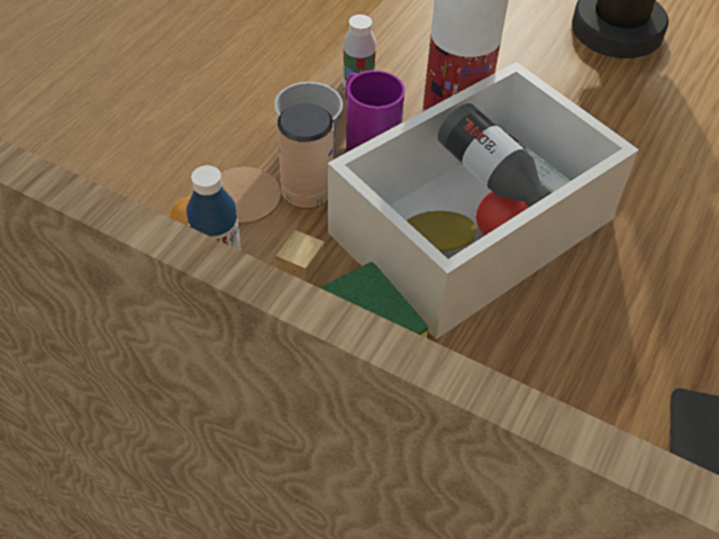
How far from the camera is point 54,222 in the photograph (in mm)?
374

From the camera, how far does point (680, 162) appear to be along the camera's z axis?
3.933ft

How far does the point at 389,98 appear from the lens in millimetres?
1152

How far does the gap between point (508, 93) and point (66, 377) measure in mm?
785

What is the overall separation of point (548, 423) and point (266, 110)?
2326 millimetres

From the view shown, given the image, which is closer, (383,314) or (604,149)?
(383,314)

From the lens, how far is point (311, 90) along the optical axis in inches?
45.84

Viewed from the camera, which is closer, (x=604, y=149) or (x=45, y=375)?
(x=45, y=375)

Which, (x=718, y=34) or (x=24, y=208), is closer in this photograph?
(x=24, y=208)

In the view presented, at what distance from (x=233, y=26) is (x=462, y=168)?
1.817 m

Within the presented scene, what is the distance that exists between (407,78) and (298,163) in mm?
310

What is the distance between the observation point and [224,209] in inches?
37.47

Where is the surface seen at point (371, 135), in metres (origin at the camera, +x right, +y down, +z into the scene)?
(0.015, -0.168, 1.118)

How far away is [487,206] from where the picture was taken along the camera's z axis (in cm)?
105.7

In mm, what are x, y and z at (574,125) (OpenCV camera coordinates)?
(261, -175, 1084)

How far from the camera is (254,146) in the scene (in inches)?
47.01

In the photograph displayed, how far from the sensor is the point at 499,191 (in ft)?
3.348

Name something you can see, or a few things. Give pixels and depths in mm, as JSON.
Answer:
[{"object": "coaster", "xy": [252, 192], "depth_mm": 1136}, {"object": "mug", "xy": [373, 94], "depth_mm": 1155}, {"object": "can", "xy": [305, 154], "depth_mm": 1048}, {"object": "block", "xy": [300, 255], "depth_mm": 1040}]
